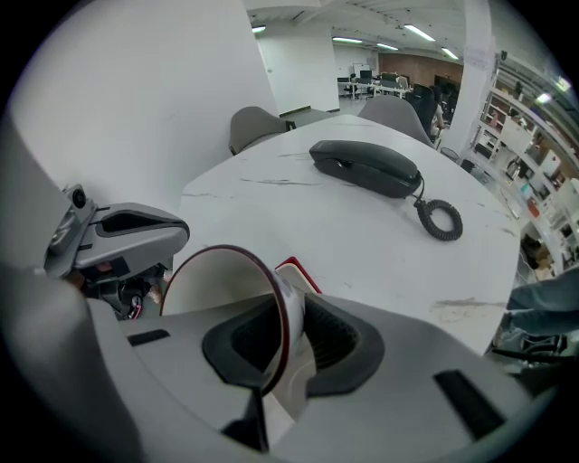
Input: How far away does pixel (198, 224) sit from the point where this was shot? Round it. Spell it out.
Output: Twenty-six centimetres
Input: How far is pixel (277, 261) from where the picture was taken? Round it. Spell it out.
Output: Eighteen centimetres
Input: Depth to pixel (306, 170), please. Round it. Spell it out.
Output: Twenty-eight centimetres
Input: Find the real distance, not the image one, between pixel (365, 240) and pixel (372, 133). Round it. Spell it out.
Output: Thirty-seven centimetres
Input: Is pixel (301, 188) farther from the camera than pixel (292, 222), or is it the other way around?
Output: Pixel (301, 188)
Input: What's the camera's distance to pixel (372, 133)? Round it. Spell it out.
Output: Thirty-three centimetres
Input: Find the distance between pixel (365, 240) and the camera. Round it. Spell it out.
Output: Seventeen centimetres
